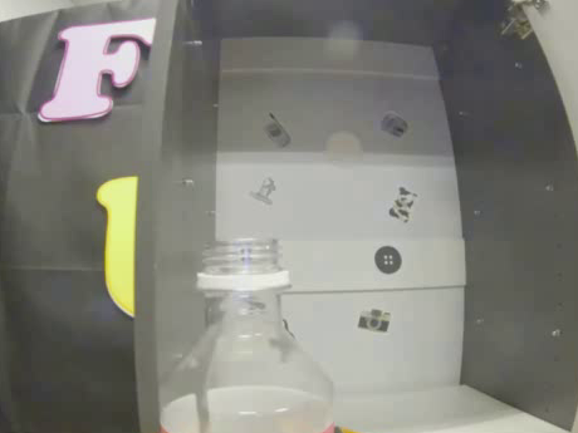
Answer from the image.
Query: Please report how much more distance separates the camera from the point at (289, 75) than from the point at (471, 87). I need it in centimeters.
Result: Something like 10.7 cm.
Query: i need the depth for the open cabinet at (518, 283)
I need it in centimeters.
Result: 41.7 cm or so.
Query: How far into the scene is the point at (113, 141), counting from the camera? I need it in centimeters.
Result: Roughly 80.7 cm.
Query: camera to the point at (1, 203) longer than camera to the point at (447, 404)? Answer yes or no.
Result: yes
Query: Find out if the point at (461, 291) is farther than 40 cm from the camera
Answer yes or no.
Result: yes
Query: What distance separates the point at (444, 52) from the camera? I need it in centimeters.
Result: Looks like 59.7 cm.
